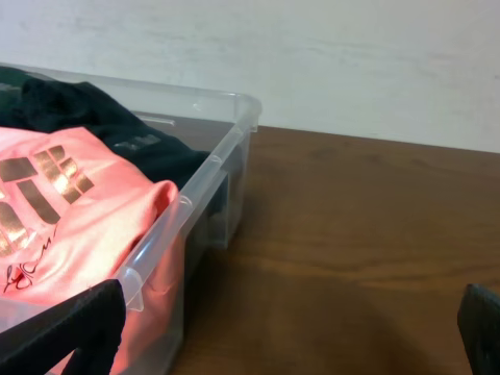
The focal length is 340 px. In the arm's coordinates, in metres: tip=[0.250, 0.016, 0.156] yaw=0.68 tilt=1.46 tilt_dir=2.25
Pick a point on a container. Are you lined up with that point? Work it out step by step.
Container: pixel (201, 198)
Spot straight below the gripper: below the image
Error right in the image ≈ -0.055 m
Error up in the image ≈ 0.111 m
Image right, in the arm's axes = (cos(yaw), sin(yaw)) = (cos(0.68), sin(0.68)) = (0.778, 0.629)
Image up, in the arm's axes = (-sin(yaw), cos(yaw)) = (-0.629, 0.778)
Move = error right * image right + error up * image up = -0.055 * (0.778, 0.629) + 0.111 * (-0.629, 0.778) = (-0.113, 0.052) m
Goal = tip + move = (0.250, 0.016) + (-0.113, 0.052) = (0.137, 0.068) m
Length of the move = sqrt((-0.113)^2 + 0.052^2) = 0.124 m
Lined up (within 0.02 m)? 0.124 >= 0.02, so no
